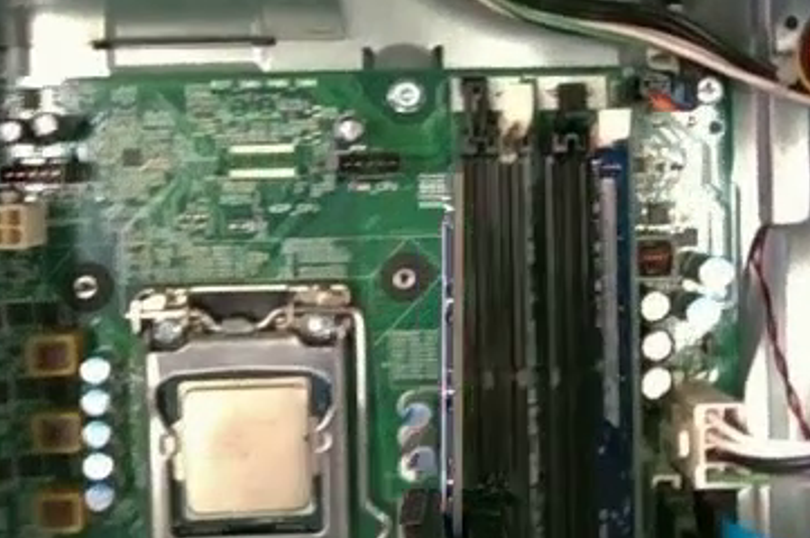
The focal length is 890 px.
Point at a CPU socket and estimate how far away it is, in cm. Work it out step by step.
Location: (250, 373)
Endpoints: (151, 432), (351, 423)
Apparent span = sqrt((351 - 151)**2 + (432 - 423)**2) = 200 px
Physical span ~ 4.6 cm
Depth = focal length * physical span / apparent span = 890 * 4.6 / 200 = 20.5 cm
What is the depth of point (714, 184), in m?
0.21
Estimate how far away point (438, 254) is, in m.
0.21
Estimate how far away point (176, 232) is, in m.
0.21
